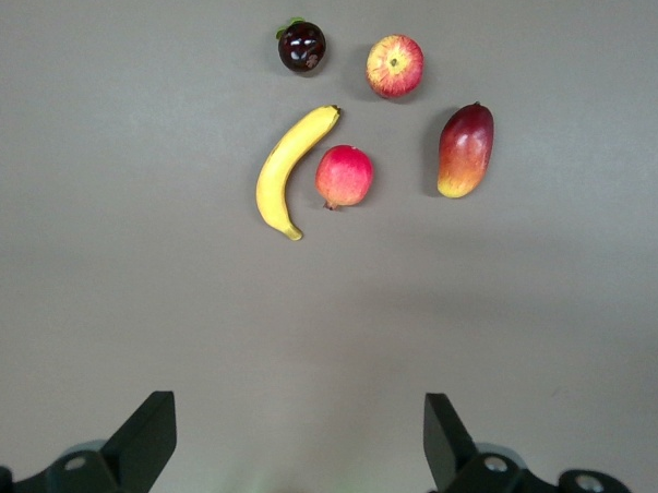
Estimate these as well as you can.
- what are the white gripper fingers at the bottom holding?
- They're black, and holding nothing.
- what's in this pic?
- A handful of different fruits on a bare gray surface, with a gripper's two jaws at the bottom edge.
- depth from camera for the curved yellow banana located at 274,177
In cm, please.
- 56.8 centimetres.
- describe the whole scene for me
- Five pieces of fruit sit on a plain gray surface, grouped in the upper part of the view. There's a banana, an apple, a dark round fruit with a green top, a pinkish-red one that looks like a pomegranate, and a red and yellow one that looks like a mango. Two gripper fingers show at the bottom corners, and nothing is between them.
- Depth-wise, which is further back, the apple located at 396,65 or the spot at 142,386?
- The spot at 142,386.
